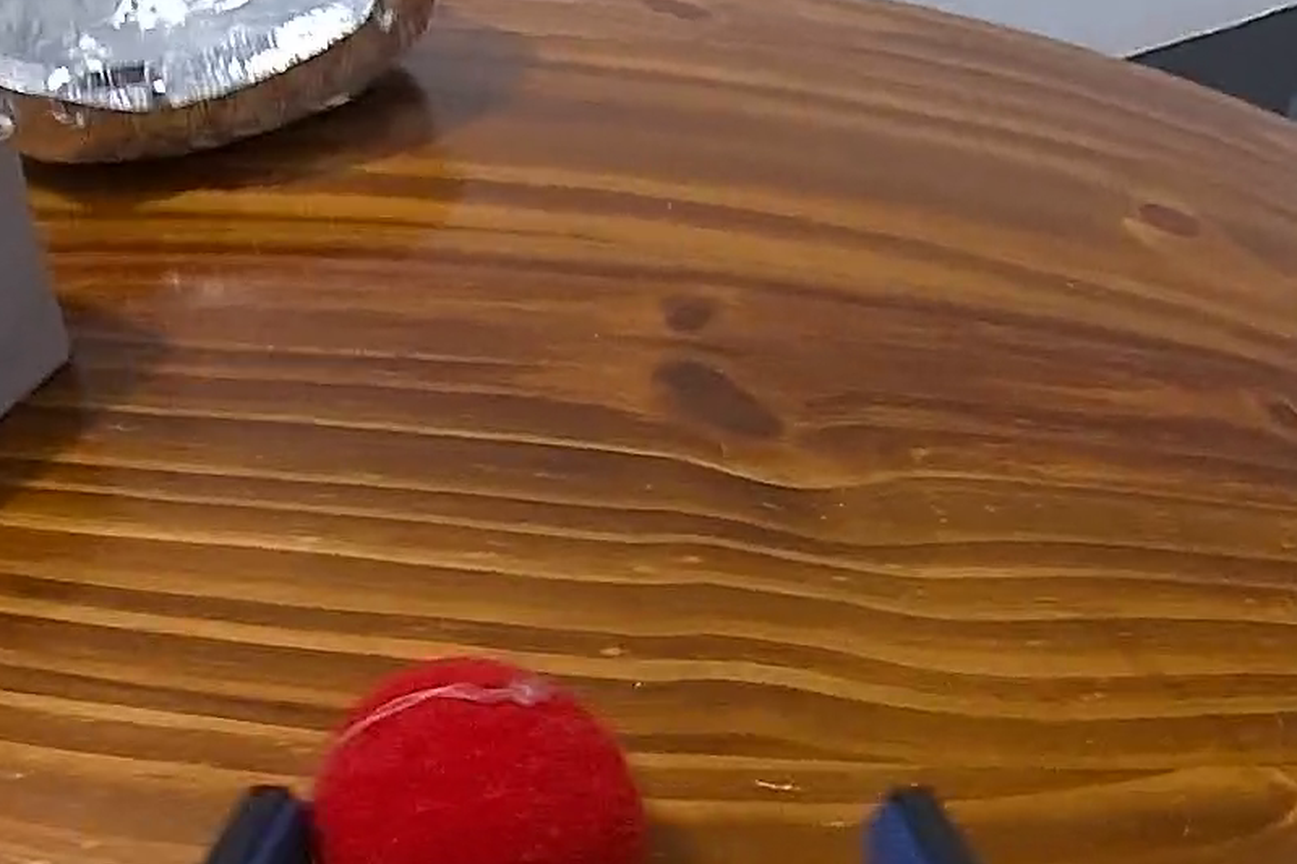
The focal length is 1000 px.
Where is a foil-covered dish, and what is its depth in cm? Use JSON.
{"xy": [209, 17], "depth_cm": 33.7}
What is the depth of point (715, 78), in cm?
33.7
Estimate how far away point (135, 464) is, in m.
0.184
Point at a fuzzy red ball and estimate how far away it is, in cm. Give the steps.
Pixel: (479, 821)
Edge pixels: (317, 828), (638, 796)
Size in the image = sqrt((638 - 317)**2 + (828 - 796)**2) = 323 px
Physical size ~ 3.7 cm
Depth = focal length * physical size / size in the image = 1000 * 3.7 / 323 = 11.5 cm
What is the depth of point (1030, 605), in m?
0.178
